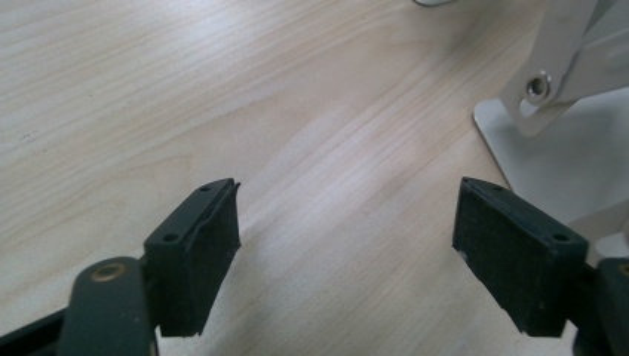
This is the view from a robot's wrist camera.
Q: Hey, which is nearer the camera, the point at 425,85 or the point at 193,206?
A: point at 193,206
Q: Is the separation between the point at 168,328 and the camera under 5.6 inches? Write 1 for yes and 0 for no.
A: 1
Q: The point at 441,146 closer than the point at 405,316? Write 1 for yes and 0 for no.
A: 0
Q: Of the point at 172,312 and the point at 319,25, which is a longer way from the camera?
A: point at 319,25
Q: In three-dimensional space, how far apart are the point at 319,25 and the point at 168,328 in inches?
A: 6.0
